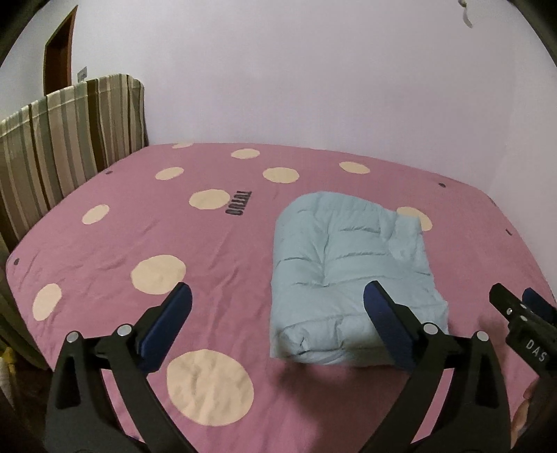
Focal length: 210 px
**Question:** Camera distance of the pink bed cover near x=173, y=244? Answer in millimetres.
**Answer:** I'd estimate 390 millimetres.

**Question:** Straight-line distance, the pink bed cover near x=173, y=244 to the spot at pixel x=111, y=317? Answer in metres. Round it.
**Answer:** About 0.19 metres, straight-line.

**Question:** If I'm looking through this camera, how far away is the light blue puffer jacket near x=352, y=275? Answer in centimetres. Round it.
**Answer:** 24 centimetres.

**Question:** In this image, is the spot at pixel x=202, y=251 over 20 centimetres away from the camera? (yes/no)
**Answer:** yes

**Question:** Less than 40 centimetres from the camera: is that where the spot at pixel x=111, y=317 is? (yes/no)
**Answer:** yes

